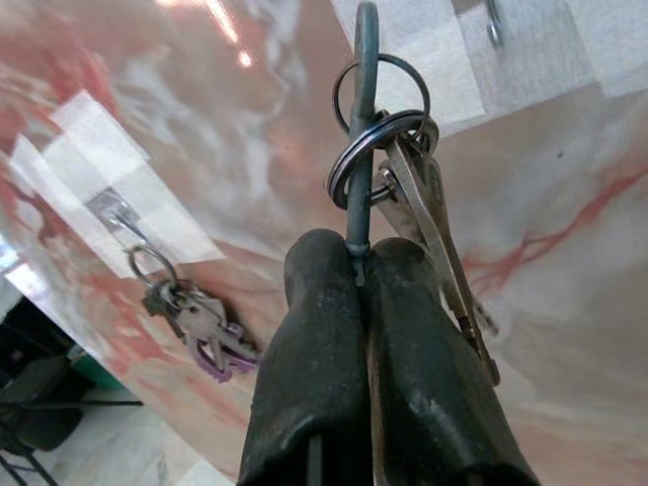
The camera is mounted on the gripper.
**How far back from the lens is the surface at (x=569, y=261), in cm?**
approximately 15.2 cm

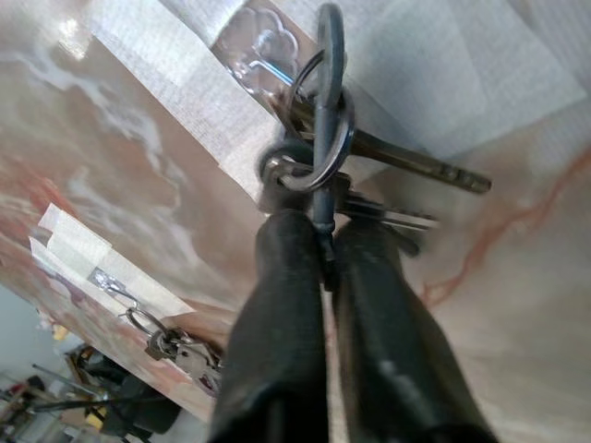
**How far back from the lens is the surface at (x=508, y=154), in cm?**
approximately 8.8 cm

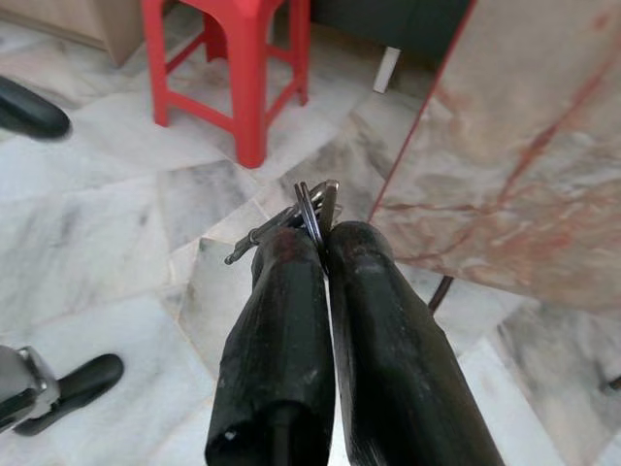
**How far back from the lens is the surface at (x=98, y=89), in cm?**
approximately 107.7 cm

